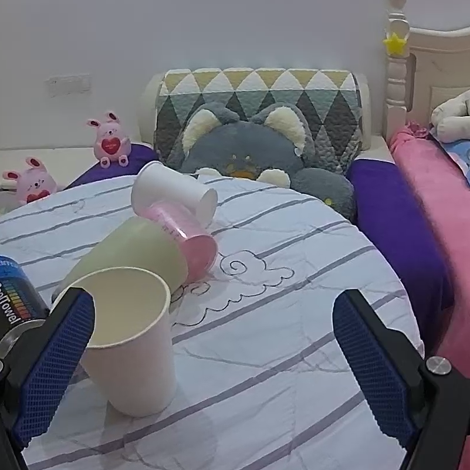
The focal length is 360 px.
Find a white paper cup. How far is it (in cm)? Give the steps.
Location: (158, 182)
Endpoints: (133, 184), (217, 201)
Size in pixels = √((217 - 133)² + (201 - 184)²) = 86 px
Actual size ≈ 9.9 cm
Distance = focal length · actual size / size in pixels = 360 · 9.9 / 86 = 41.4 cm
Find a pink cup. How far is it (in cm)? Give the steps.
Location: (200, 248)
Endpoints: (158, 201), (206, 272)
Size in pixels = √((206 - 158)² + (272 - 201)²) = 86 px
Actual size ≈ 8.3 cm
Distance = focal length · actual size / size in pixels = 360 · 8.3 / 86 = 34.7 cm
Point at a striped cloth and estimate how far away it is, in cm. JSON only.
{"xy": [269, 455], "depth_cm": 17.5}
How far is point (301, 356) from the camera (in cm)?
24.6
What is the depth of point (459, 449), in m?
0.04
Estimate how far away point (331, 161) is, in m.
1.00
